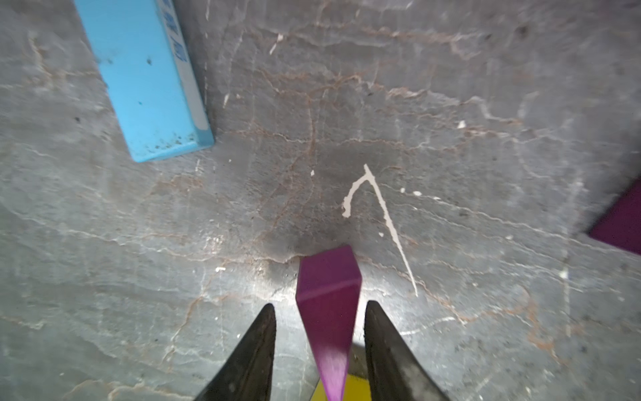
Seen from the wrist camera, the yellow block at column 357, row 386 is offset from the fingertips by 20mm right.
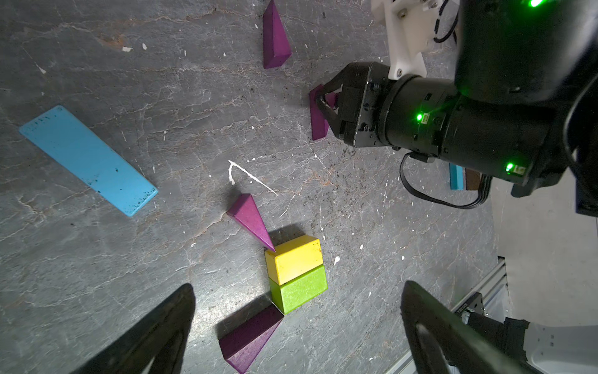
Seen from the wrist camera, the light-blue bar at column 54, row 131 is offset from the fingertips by 174mm left.
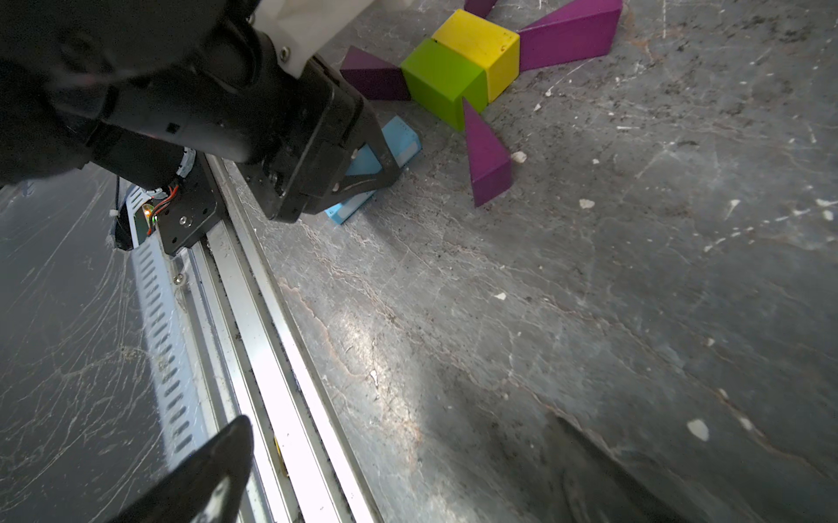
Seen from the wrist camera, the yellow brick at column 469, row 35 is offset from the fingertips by 44mm right.
